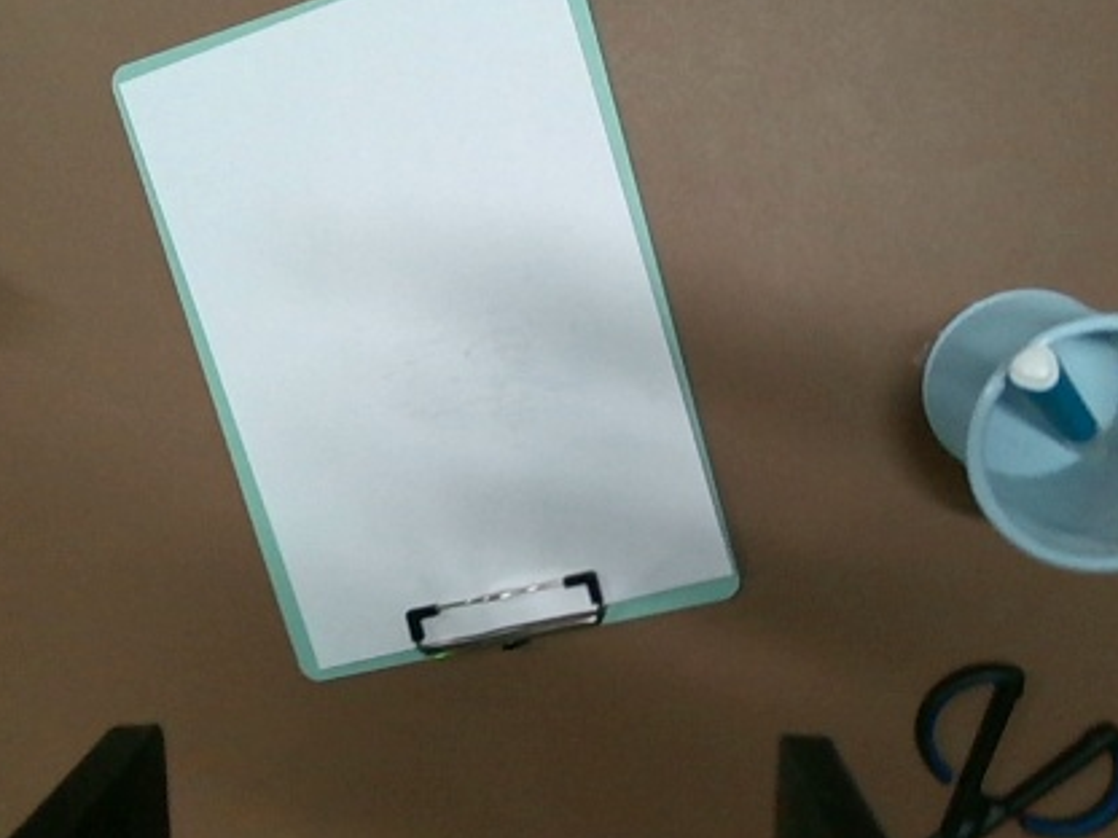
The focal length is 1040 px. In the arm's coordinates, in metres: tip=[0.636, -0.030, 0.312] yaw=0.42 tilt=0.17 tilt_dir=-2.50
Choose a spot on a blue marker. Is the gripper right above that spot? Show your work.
Blue marker: at (1049, 393)
Where the gripper would land: (630, 407)
Gap right in the image ≈ 0.148 m
Gap up in the image ≈ 0.023 m
Image right, in the arm's axes = (cos(yaw), sin(yaw)) = (cos(0.42), sin(0.42)) = (0.913, 0.408)
Image up, in the arm's axes = (-sin(yaw), cos(yaw)) = (-0.408, 0.913)
Move = gap right * image right + gap up * image up = 0.148 * (0.913, 0.408) + 0.023 * (-0.408, 0.913) = (0.126, 0.081) m
Target = tip + move = (0.636, -0.030) + (0.126, 0.081) = (0.762, 0.051) m
Length of the move = sqrt(0.126^2 + 0.081^2) = 0.150 m
Lined up (within 0.02 m)? 0.150 >= 0.02, so no
